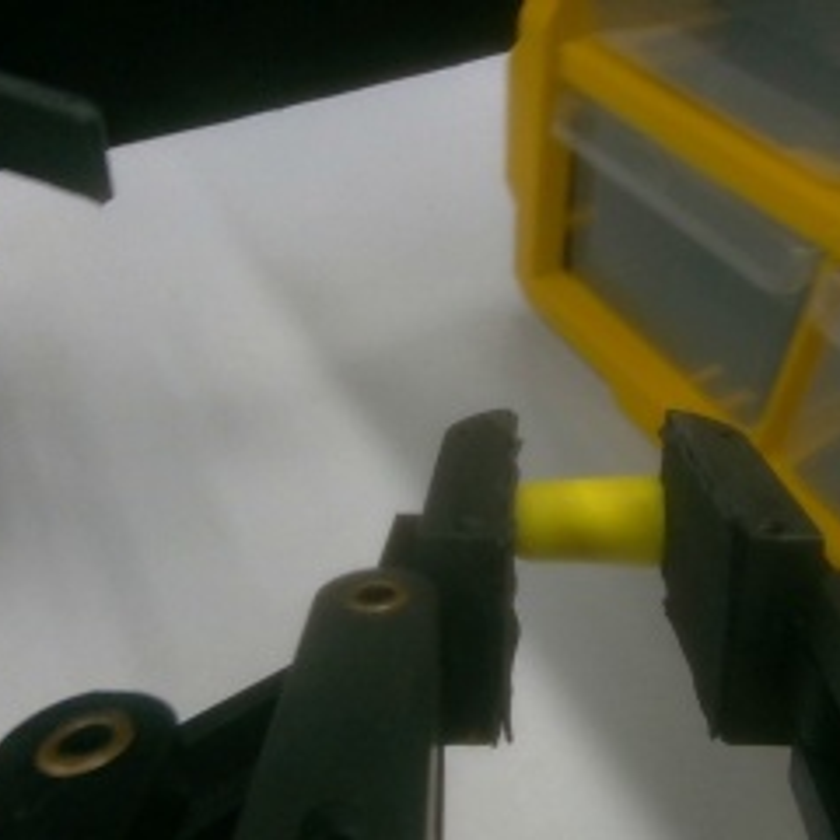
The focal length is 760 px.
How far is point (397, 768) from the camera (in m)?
0.049
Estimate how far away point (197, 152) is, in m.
0.420
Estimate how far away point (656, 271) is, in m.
0.277
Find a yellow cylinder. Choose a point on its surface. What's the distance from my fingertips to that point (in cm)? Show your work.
Where the fingertips would meet: pixel (580, 464), depth ≈ 11.2 cm
Yellow cylinder: pixel (586, 519), depth ≈ 8.8 cm
Ahead = object depth − fingertip depth = 8.8 − 11.2 = -2.4 cm
Right of the fingertips ≈ -0.1 cm
Down from the fingertips ≈ 0.5 cm
Total distance = √(ahead² + right² + down²) = √((-2.4)² + (-0.1)² + 0.5²) = 2.5 cm
